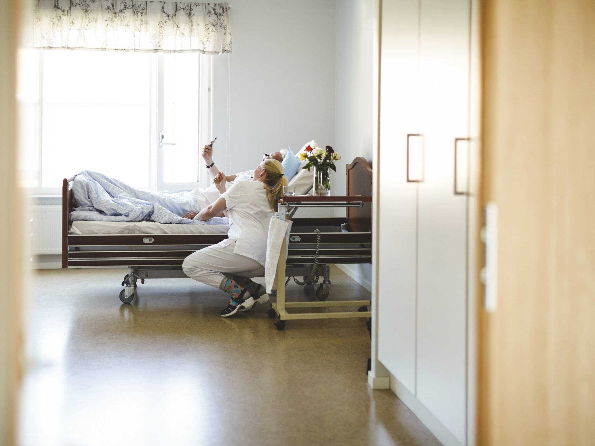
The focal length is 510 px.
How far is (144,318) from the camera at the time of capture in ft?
10.8

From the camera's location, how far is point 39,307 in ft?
11.6

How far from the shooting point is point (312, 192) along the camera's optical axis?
3.91 meters

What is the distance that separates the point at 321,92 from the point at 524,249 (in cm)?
453

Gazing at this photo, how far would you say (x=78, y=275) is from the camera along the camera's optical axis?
4721mm

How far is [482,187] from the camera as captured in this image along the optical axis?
110 centimetres

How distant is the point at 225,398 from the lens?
205 centimetres

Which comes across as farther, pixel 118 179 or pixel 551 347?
pixel 118 179

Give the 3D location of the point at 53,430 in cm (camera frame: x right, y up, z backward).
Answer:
(-85, -72, -175)

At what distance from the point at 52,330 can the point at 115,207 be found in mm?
1032

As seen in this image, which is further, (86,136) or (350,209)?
(86,136)

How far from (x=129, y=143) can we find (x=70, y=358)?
3175 mm

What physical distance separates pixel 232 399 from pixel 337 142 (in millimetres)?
3759

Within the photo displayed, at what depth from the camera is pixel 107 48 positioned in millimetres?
4974

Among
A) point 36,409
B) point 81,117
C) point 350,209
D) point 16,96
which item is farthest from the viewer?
point 81,117

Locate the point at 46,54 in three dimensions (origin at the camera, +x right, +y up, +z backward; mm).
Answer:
(-2486, 1667, -5000)

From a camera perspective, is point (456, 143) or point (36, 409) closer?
point (456, 143)

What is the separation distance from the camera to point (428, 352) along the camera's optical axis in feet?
5.52

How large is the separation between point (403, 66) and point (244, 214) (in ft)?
5.57

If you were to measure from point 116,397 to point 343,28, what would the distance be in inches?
165

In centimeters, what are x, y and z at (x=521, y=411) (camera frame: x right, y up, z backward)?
(50, -42, -115)

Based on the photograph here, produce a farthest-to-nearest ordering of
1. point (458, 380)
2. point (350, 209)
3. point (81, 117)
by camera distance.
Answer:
point (81, 117) > point (350, 209) > point (458, 380)

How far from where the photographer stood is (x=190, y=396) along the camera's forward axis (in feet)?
6.81
